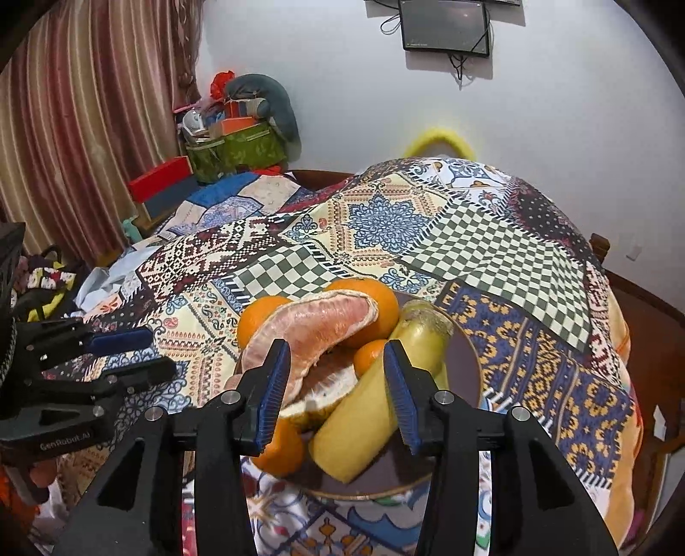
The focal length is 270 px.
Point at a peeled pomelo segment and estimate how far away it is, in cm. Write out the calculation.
Position in the image: (315, 323)
Edges: (280, 306), (324, 351)
Size in pixels = √((324 - 280)² + (351 - 306)²) = 63 px
Actual size ≈ 4.1 cm
Depth = focal length × actual size / size in pixels = 270 × 4.1 / 63 = 17.6 cm
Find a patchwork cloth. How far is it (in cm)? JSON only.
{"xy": [417, 224], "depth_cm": 37.6}
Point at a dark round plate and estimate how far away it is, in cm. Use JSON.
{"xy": [396, 470], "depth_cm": 13.3}
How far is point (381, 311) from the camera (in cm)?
19.2
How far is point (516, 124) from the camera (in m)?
0.82
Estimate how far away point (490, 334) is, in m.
0.22
